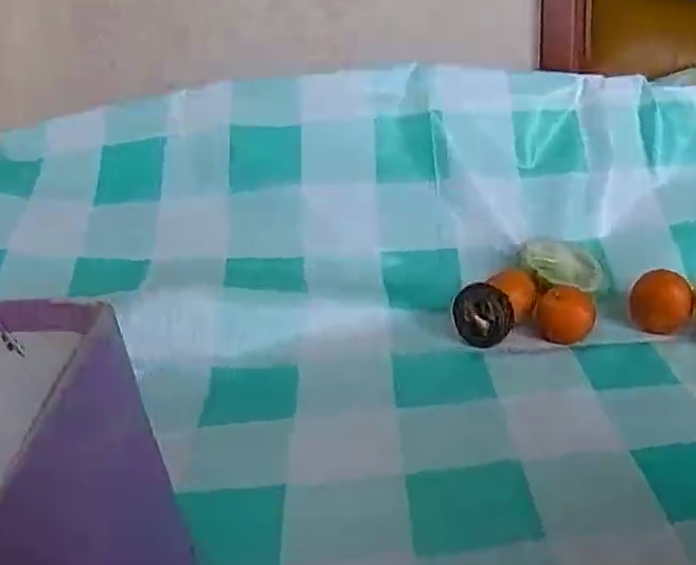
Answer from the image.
What's the depth to the surface at (x=637, y=40) (millimeters)?
=> ~1317 mm.
ok so the surface at (x=568, y=243) and the surface at (x=668, y=46), which one is further away from the camera in this shot
=> The surface at (x=668, y=46).
For this image, determine the depth of the surface at (x=22, y=528). Use millimeters.
=> ~136 mm.
Would the surface at (x=300, y=204) be more than 300 mm from the camera in this shot? True or false?
=> True.
Guess how far the surface at (x=6, y=13) is from the lens. Use millimeters.
=> ~876 mm.
How far is the surface at (x=190, y=181) from me, looking through this camera (millimeters)?
=> ~508 mm.
